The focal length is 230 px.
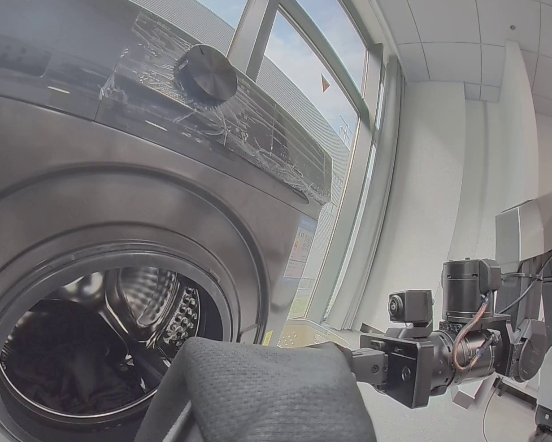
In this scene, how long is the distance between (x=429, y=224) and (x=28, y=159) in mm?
2550

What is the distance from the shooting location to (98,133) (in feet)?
0.462

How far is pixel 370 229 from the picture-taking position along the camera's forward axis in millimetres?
2149

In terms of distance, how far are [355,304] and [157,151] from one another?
2.272 m

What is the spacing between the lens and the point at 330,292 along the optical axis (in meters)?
2.061

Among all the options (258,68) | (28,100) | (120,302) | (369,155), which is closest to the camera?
(28,100)

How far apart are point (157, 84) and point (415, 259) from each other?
2.425 metres

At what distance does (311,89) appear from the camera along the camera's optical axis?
4.899 ft

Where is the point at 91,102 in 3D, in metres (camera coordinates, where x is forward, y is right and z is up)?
(0.131, -0.130, 0.096)

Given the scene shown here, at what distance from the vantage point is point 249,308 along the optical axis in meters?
0.341

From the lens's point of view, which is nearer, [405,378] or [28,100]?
[28,100]

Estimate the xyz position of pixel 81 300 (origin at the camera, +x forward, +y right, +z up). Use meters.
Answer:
(0.350, -0.396, -0.155)

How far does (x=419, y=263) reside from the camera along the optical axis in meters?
2.061

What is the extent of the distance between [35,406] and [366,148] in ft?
8.313

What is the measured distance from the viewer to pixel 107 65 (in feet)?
0.426

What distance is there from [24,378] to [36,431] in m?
0.221

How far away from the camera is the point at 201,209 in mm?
241

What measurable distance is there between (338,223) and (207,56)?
6.536 feet

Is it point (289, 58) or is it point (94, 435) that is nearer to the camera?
point (94, 435)

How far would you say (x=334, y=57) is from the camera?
1575 mm

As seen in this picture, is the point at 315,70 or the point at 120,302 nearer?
the point at 120,302

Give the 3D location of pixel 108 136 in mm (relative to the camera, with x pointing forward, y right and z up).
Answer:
(147, -124, 72)

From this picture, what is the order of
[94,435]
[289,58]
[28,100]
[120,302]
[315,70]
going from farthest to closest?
[315,70] > [289,58] > [120,302] > [94,435] > [28,100]
